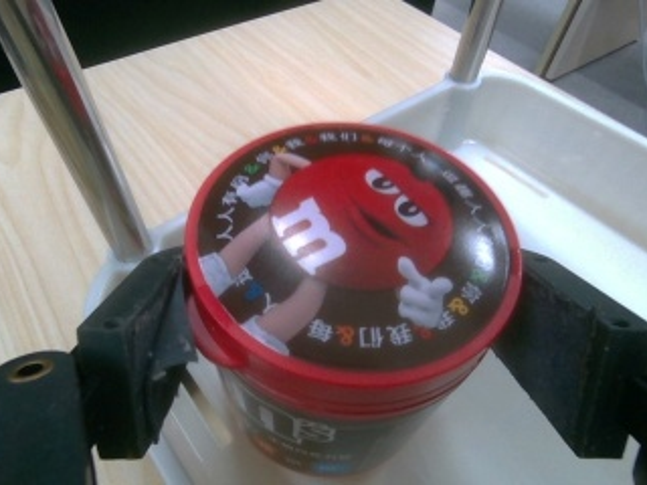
(1) Pixel <182, 91> vs pixel <366, 380>, which is nearer the lens? Answer in a sentence.
Solution: It looks like pixel <366, 380> is nearer.
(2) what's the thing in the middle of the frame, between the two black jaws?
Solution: M&M's candy tub
(3) What's the straight distance from the red cartoon lid @ <350, 243> over to pixel <613, 356>? Tell me briefly.
Solution: About 1.8 inches, straight-line.
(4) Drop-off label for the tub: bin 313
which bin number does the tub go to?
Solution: bin 313
(5) which one is more distant pixel <538, 439> or pixel <546, 386>
Answer in a sentence.
Solution: Pixel <538, 439> is further.
(6) Could you estimate how far the chrome post @ <67, 132> is from the camera? Tell me briefly.
Solution: Looks like 3.8 inches.
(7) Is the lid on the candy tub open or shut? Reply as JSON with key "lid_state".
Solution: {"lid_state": "shut"}
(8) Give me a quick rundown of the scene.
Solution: A round M&M's container with a red-rimmed, character-printed lid sits between two black gripper jaws. Behind and around it is a white plastic tray with shiny metal posts, next to a light wood-grain surface.
